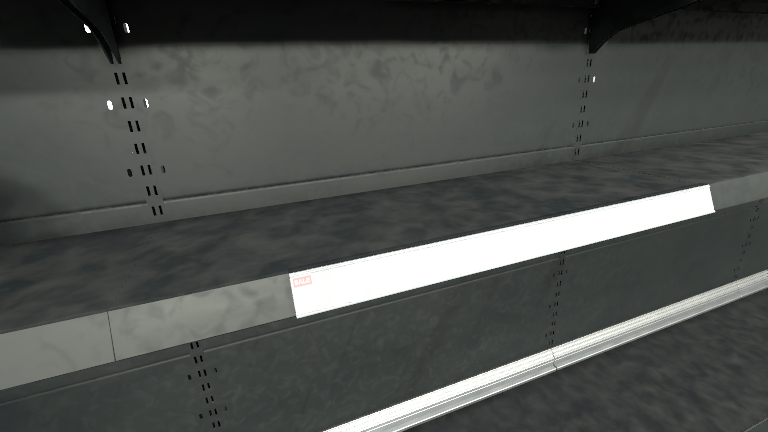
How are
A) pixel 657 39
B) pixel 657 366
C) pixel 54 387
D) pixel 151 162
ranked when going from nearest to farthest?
pixel 151 162
pixel 54 387
pixel 657 39
pixel 657 366

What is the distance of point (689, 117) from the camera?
989mm

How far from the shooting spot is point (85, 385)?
24.56 inches

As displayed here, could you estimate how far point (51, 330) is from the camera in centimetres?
33.2

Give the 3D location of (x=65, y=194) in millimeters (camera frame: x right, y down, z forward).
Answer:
(-472, -32, 532)

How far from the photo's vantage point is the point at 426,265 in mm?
453

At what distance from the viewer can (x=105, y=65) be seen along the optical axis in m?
0.504

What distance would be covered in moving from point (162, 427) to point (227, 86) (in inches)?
25.87

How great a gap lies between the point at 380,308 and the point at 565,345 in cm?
65.2

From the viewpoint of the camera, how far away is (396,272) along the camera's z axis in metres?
0.440

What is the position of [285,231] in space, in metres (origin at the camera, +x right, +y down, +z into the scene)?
(-0.144, 0.023, 0.523)

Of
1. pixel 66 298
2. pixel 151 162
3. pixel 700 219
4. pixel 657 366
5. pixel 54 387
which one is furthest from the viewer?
pixel 700 219

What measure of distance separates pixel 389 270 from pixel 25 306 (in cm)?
37.7

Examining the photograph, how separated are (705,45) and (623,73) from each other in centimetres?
28.8

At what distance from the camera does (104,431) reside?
0.660 metres

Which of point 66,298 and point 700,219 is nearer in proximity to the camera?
point 66,298

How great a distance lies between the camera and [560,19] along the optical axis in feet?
2.450

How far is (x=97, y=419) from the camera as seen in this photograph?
648 millimetres

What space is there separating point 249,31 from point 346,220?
327mm

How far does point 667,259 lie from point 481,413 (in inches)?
31.16

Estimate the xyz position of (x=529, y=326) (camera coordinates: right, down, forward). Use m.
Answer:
(0.409, 0.311, 1.010)

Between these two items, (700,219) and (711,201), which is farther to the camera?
(700,219)
